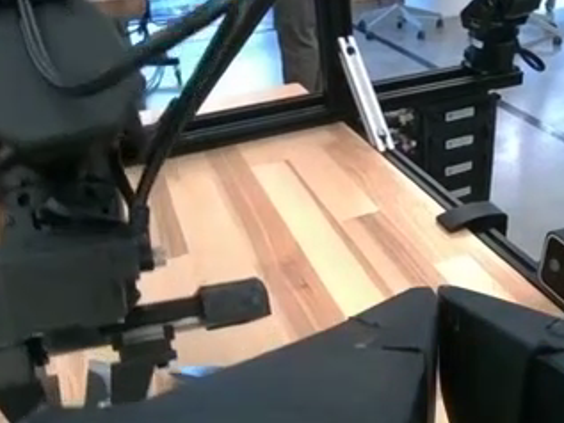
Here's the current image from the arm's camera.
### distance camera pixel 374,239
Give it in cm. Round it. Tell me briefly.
Measured from the camera, pixel 374,239 is 50 cm away.

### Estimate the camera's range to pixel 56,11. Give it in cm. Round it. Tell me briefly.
Relative to the camera, pixel 56,11 sits at a depth of 24 cm.

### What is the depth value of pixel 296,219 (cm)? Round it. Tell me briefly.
The range from the camera to pixel 296,219 is 55 cm.

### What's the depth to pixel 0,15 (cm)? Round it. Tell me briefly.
Looking through the camera, pixel 0,15 is about 24 cm away.

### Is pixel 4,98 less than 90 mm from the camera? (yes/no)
No

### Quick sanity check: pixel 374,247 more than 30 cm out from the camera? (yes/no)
Yes

